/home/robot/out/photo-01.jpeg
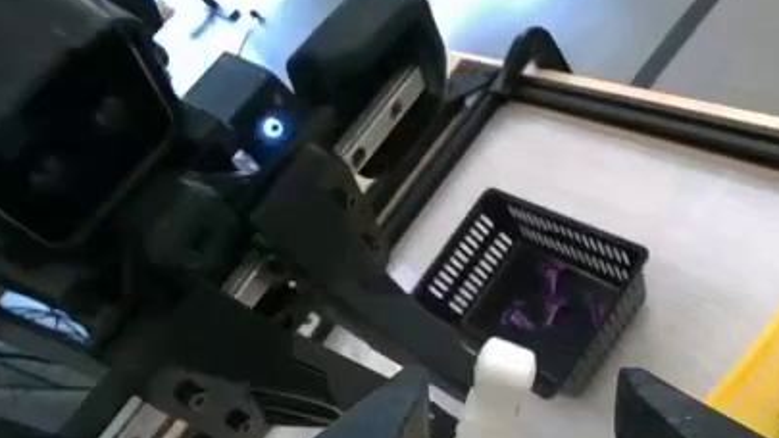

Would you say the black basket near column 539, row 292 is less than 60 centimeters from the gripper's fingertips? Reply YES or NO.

YES

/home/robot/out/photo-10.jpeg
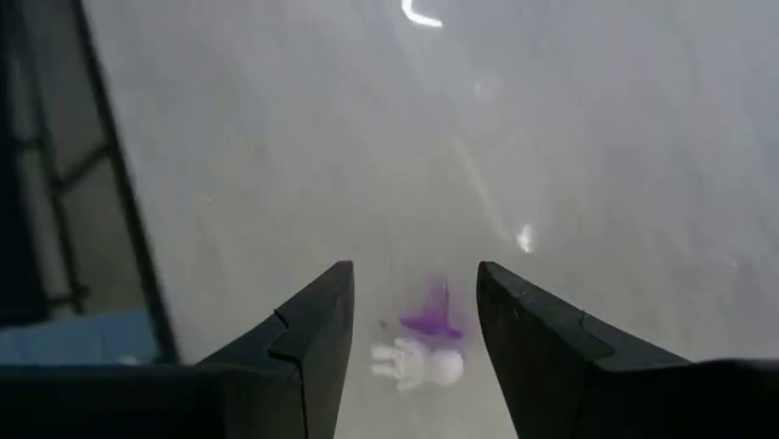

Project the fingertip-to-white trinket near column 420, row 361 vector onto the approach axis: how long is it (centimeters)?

About 2.3 centimeters

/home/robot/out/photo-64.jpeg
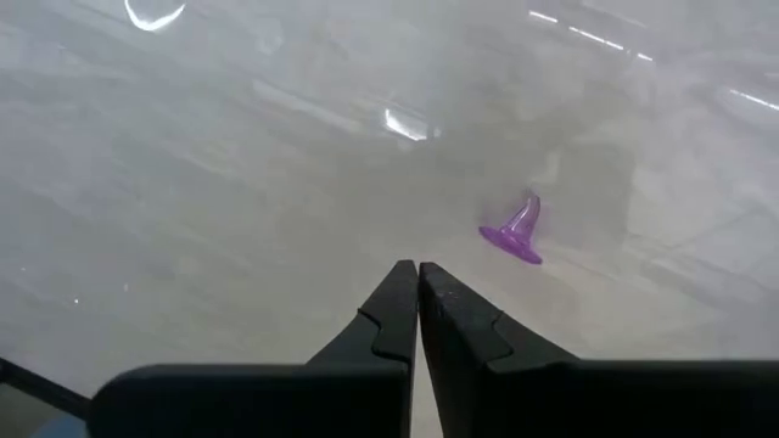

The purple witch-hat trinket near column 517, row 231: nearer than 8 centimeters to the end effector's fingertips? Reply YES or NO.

YES

